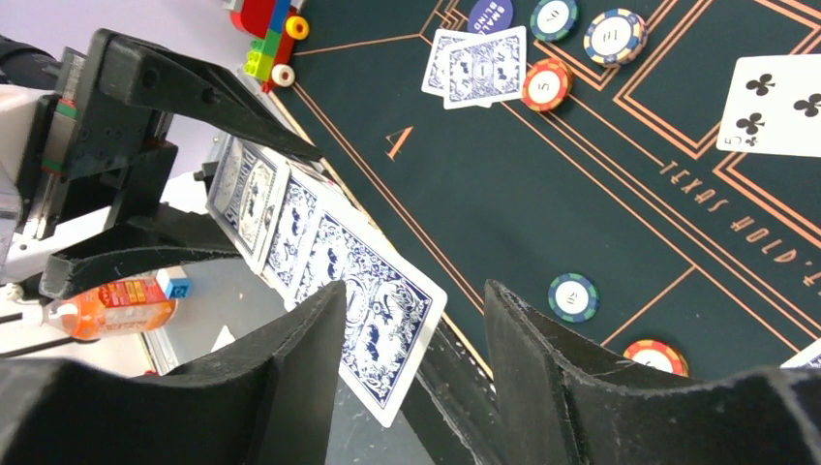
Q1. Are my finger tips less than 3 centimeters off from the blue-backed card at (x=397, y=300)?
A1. Yes.

